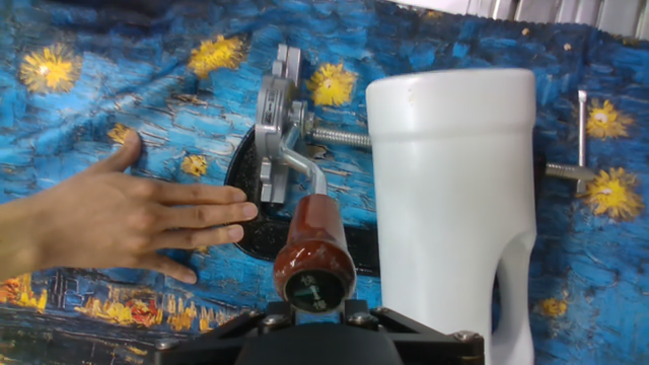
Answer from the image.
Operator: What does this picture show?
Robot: A person's hand reaches in from the left toward a metal tool with a reddish-brown handle, next to a black clamp and a white jug-like container on a painted-style cloth.
Operator: Compare the white plastic jug near (456,203) with the point at (372,45): which one is closer to the camera?
Robot: white plastic jug near (456,203)
Operator: Estimate how far the point at (209,293) lies from the white plastic jug near (456,203) in the physical scene. Report lengths in inches. Just the number.
Robot: 10.1
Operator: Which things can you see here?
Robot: A hand, a metal tool with a reddish-brown handle, a black clamp with a threaded screw, a white jug-like container, a patterned cloth and part of a black gripper.
Operator: how far away is the point at (234,295) from the camera in this shot
Report lengths in inches. Just the number.
Robot: 17.6
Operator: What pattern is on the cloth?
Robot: It has blue brushstroke-like swirls with yellow star-like bursts.
Operator: Please determine how far apart the point at (234,295) and the point at (110,275) are. Report lengths in inches. Just the number.
Robot: 4.9
